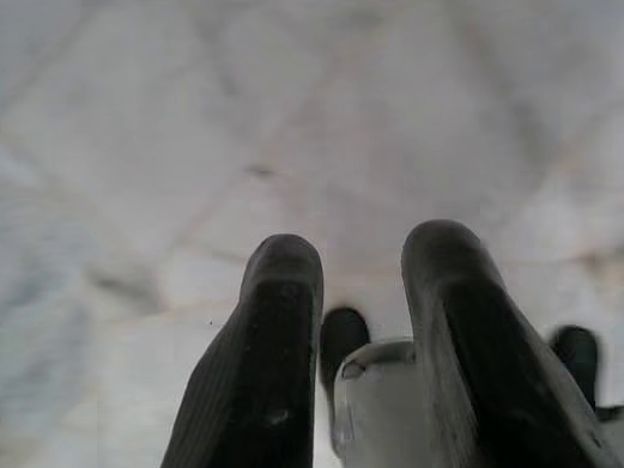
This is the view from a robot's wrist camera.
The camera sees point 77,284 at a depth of 66 cm.
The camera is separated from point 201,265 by 65 cm.
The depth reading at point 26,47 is 81 cm.
